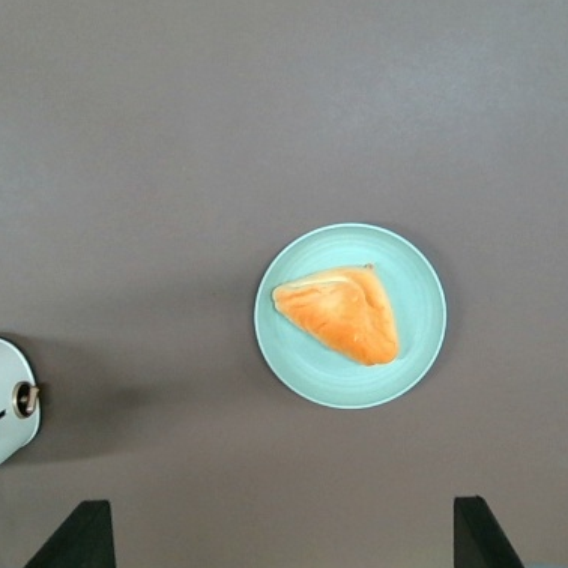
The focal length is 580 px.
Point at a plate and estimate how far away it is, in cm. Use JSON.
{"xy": [313, 370], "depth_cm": 63.1}
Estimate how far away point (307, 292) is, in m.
0.593
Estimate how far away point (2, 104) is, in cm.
59.5
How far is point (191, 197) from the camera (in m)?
0.609
